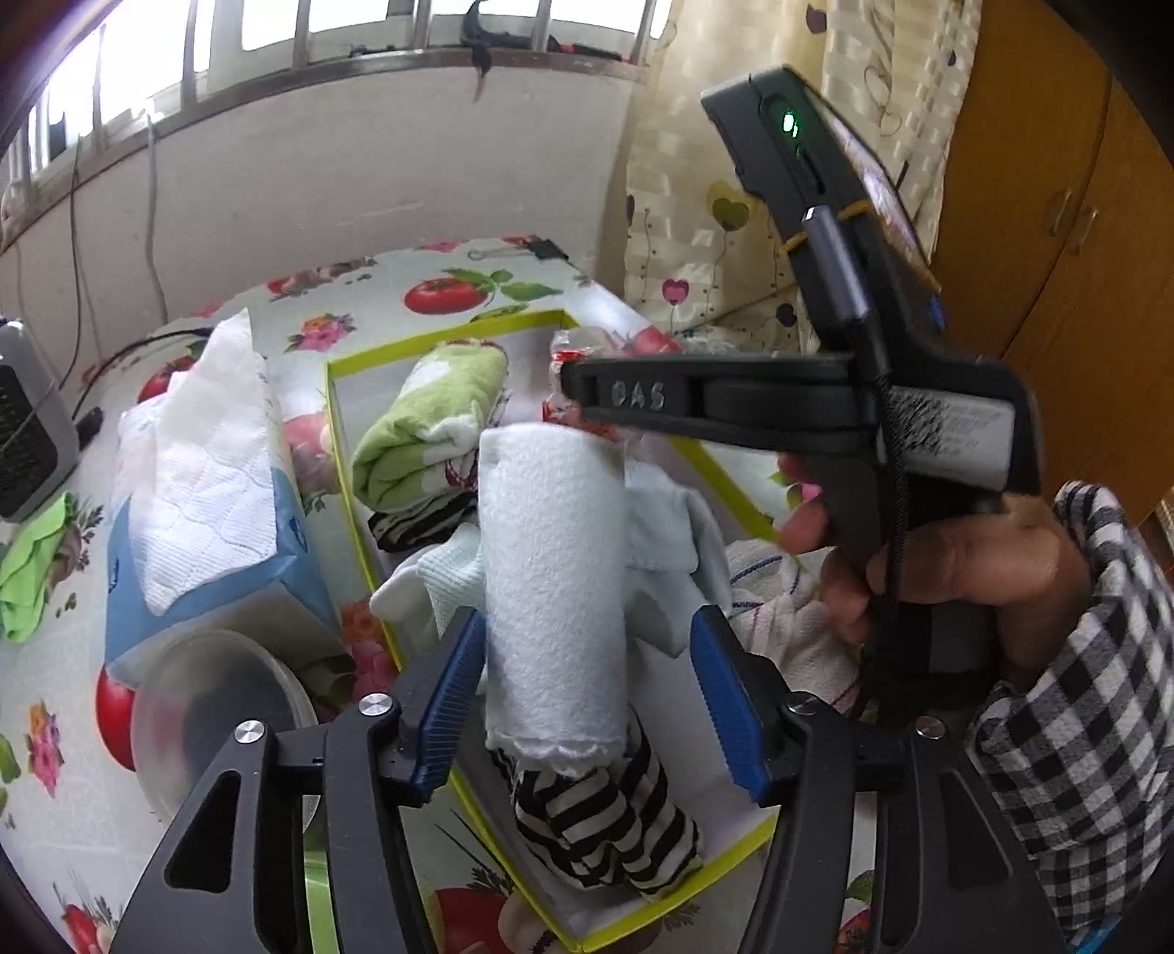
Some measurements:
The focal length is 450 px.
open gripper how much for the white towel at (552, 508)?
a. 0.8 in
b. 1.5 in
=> b
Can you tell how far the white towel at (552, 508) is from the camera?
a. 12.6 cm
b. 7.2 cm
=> a
